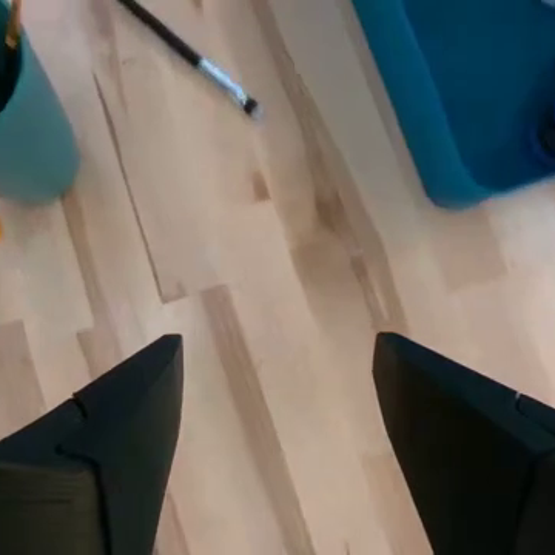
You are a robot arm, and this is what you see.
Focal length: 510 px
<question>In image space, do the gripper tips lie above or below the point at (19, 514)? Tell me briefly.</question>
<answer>The gripper tips appear above the point at (19, 514) in the frame.</answer>
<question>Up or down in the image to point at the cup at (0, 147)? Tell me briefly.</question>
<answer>In the gripper's camera frame, the direction toward the cup at (0, 147) is up.</answer>
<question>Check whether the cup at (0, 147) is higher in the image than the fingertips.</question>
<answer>Yes.</answer>
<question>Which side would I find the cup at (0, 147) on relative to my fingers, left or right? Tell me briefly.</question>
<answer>To line up with the cup at (0, 147), the gripper must shift left.</answer>
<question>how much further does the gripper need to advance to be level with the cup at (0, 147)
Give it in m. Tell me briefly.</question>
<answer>To be level with the cup at (0, 147), the gripper must still advance 0.130 metres.</answer>
